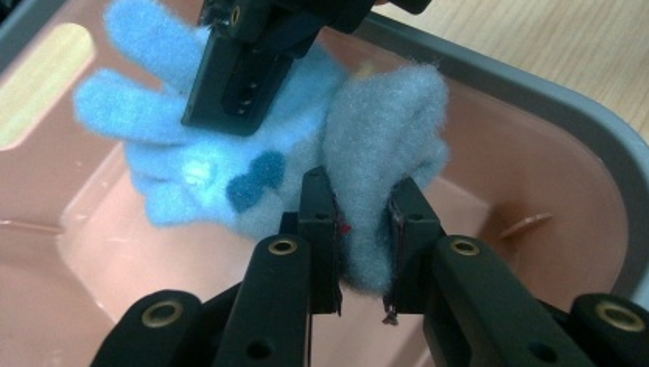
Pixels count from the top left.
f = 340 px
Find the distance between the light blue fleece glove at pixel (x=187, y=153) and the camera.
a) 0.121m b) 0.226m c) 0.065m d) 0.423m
a)
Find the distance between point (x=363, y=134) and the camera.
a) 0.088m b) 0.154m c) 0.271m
a)
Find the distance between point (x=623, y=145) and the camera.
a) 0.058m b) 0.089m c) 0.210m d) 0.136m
b)
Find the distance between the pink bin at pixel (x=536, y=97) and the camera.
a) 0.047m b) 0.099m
b)
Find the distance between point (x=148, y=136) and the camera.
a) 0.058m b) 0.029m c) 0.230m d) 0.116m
d)
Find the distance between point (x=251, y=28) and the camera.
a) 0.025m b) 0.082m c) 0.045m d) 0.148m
b)
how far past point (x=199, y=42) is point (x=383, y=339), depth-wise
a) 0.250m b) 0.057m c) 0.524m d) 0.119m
b)
